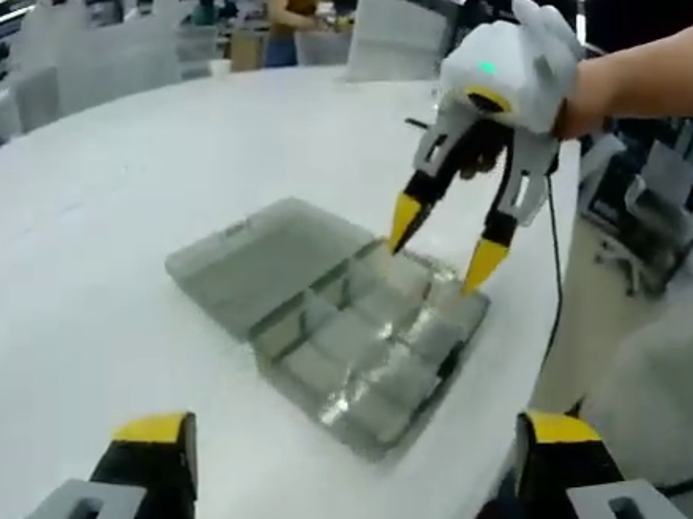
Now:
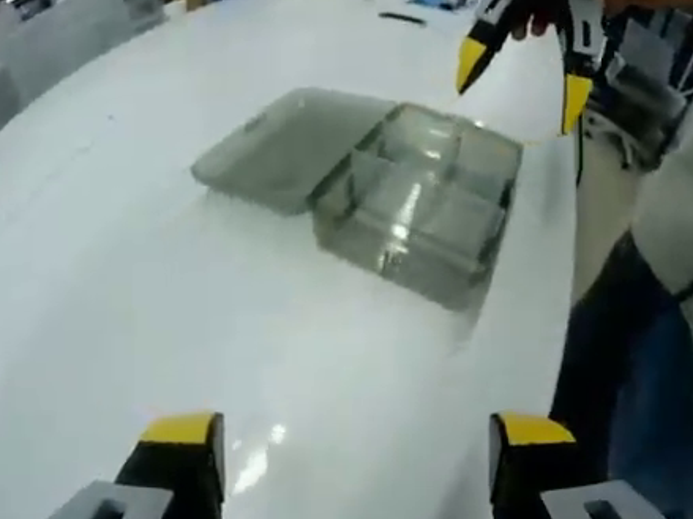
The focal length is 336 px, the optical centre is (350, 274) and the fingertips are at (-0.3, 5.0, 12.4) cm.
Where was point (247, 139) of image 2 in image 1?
[223, 244]
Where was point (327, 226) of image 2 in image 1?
[265, 361]
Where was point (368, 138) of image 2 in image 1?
[331, 274]
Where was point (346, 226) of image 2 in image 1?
[276, 370]
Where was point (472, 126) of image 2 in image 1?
[443, 275]
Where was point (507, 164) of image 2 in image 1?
[471, 316]
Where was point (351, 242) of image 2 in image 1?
[282, 383]
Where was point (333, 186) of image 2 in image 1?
[280, 323]
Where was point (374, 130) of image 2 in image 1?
[340, 266]
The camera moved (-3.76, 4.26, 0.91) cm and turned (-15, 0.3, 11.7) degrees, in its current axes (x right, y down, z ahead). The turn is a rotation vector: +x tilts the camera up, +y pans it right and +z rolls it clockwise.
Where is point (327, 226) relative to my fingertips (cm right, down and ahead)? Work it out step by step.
Same point in image 1: (265, 361)
Lens distortion: too large to triangulate
Depth by eye ~ 20.9 cm
Right of the camera = (x - centre x) * depth / focal length = (327 - 350) * 20.9 / 336 = -1.4 cm
Down from the camera = (y - centre y) * depth / focal length = (226 - 274) * 20.9 / 336 = -3.0 cm
Offset = (right, down, depth) - fingertips = (-1.4, -3.0, 20.9) - (-0.3, 5.0, 12.4) = (-1.1, -8.0, 8.5) cm
If I closed now, would that point be between the fingertips? no
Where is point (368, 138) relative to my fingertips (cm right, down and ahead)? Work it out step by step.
Same point in image 1: (331, 274)
Lens distortion: too large to triangulate
Depth by eye ~ 24.5 cm
Right of the camera ~ 1.4 cm
Down from the camera ~ -10.6 cm
Offset = (right, down, depth) - fingertips = (1.4, -10.6, 24.5) - (-0.3, 5.0, 12.4) = (1.7, -15.6, 12.1) cm
If I closed now, would that point be between the fingertips? no
